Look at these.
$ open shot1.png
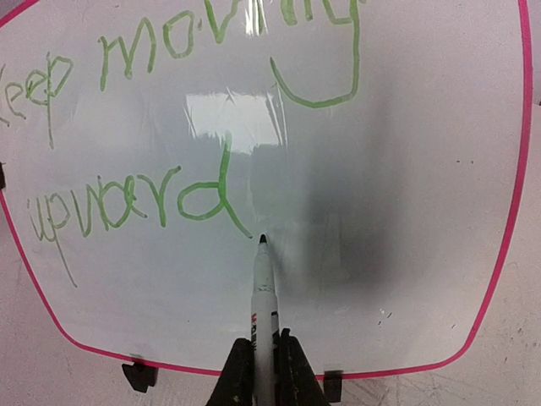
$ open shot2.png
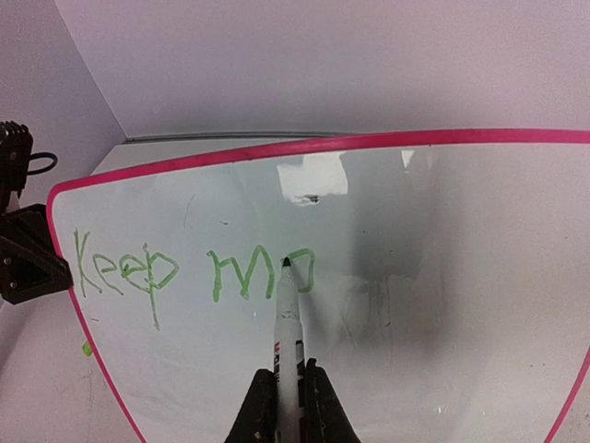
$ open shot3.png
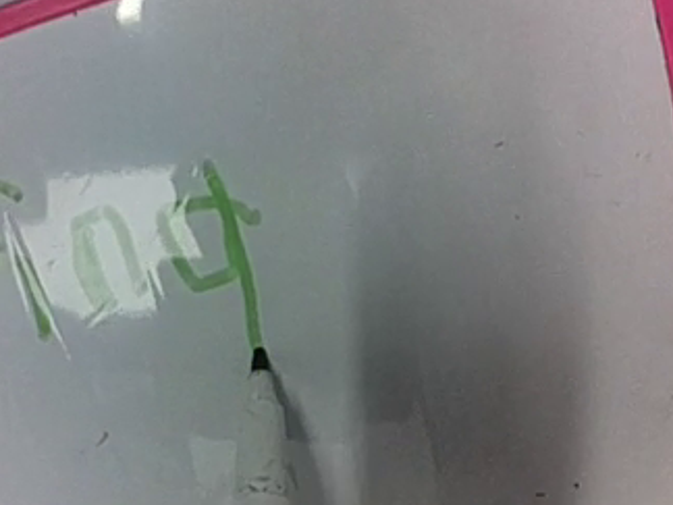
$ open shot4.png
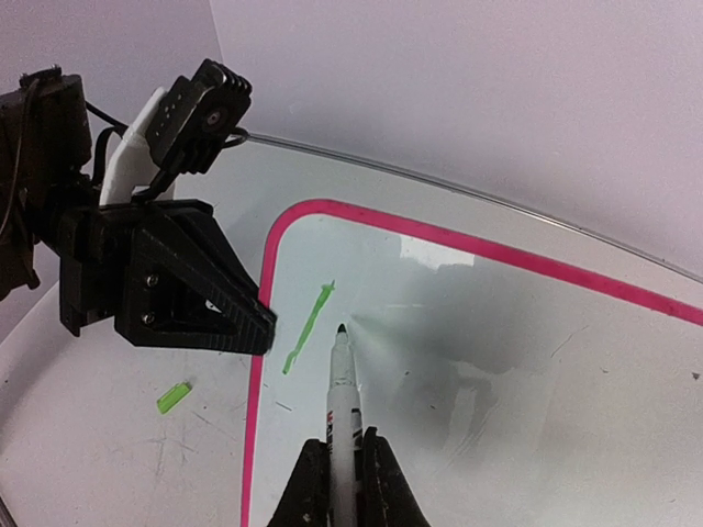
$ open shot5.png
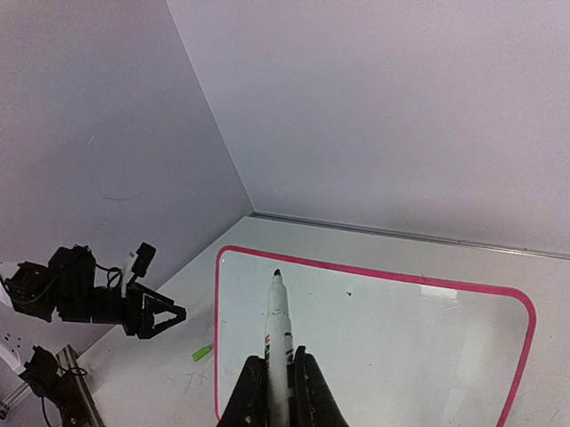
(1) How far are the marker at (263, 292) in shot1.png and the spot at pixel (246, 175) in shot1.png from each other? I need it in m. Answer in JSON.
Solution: {"answer_m": 0.054}
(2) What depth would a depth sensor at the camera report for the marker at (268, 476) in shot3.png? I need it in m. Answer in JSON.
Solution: {"answer_m": 0.110}
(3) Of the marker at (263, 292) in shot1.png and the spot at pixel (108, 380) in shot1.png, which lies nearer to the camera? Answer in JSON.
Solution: {"answer": "marker at (263, 292) in shot1.png"}
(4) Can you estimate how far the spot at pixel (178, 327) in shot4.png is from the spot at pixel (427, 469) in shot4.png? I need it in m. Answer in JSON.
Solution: {"answer_m": 0.138}
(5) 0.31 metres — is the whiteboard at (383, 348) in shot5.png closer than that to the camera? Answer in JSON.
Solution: {"answer": true}
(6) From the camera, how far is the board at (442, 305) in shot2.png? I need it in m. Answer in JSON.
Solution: {"answer_m": 0.142}
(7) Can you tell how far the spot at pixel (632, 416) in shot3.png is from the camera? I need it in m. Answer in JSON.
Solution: {"answer_m": 0.135}
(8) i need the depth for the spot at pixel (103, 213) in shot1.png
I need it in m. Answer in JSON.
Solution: {"answer_m": 0.152}
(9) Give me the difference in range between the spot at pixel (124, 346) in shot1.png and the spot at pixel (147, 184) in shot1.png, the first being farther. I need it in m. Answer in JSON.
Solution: {"answer_m": 0.058}
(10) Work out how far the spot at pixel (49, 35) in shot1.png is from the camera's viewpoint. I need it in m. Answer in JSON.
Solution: {"answer_m": 0.114}
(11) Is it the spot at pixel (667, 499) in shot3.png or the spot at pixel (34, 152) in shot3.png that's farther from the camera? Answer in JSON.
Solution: {"answer": "spot at pixel (667, 499) in shot3.png"}
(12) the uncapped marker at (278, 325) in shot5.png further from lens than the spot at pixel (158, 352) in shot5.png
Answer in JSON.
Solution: {"answer": false}
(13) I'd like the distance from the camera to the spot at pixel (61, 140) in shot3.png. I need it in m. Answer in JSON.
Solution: {"answer_m": 0.119}
